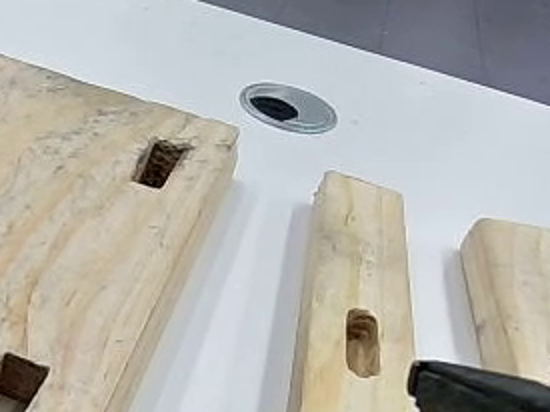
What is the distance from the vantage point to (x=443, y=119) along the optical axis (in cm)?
42.3

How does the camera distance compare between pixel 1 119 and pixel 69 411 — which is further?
pixel 1 119

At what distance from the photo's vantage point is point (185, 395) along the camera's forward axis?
18.4 cm

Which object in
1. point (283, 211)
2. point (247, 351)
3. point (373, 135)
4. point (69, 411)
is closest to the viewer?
point (69, 411)

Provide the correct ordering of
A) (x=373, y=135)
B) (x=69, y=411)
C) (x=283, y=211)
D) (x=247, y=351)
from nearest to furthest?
(x=69, y=411), (x=247, y=351), (x=283, y=211), (x=373, y=135)

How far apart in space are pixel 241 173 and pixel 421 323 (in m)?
0.114

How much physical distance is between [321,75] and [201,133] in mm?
176

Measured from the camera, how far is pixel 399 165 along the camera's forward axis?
357 mm

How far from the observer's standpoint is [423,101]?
0.437 m

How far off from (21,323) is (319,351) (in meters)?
0.091

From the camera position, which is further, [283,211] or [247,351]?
[283,211]

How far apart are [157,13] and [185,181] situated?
24.3cm

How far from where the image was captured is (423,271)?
0.280 metres

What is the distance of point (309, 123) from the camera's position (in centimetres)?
37.2

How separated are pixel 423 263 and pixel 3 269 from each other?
0.184 metres

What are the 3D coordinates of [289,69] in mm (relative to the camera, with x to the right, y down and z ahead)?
(7, -85, 427)

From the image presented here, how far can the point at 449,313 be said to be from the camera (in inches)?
10.18

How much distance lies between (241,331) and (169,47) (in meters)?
0.246

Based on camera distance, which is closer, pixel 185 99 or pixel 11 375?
pixel 11 375

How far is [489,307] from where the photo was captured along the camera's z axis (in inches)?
9.67

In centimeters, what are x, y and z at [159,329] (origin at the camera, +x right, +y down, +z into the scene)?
(-3.7, 3.9, 19.3)

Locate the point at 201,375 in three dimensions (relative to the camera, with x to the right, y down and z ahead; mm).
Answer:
(-24, 55, 193)

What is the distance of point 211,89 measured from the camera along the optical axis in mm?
376
